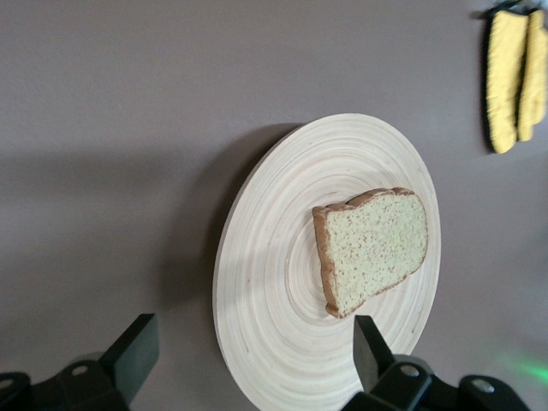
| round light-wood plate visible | Yes |
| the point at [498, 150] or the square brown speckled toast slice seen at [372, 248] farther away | The point at [498, 150] |
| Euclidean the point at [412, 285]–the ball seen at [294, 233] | No ball in this image |
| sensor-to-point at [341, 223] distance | 324 mm |
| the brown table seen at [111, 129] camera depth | 229 mm |
